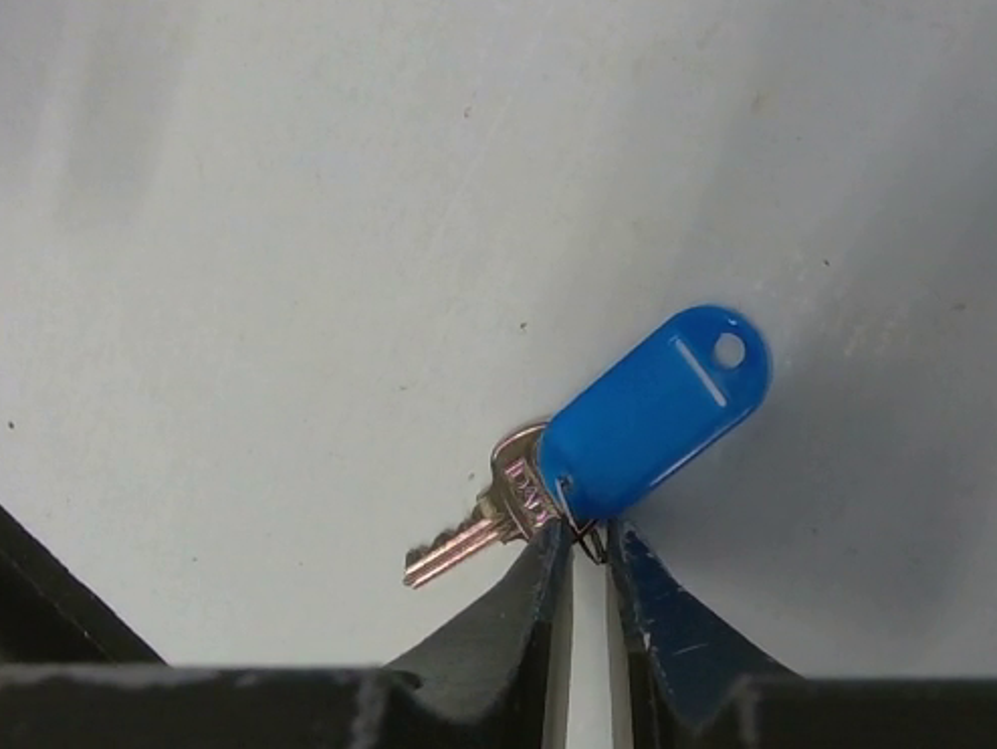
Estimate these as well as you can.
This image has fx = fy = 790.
the blue key longest visible dimension: 0.049 meters.
required jaw opening for the blue key: 0.022 meters.
the blue key range from camera: 0.140 meters.
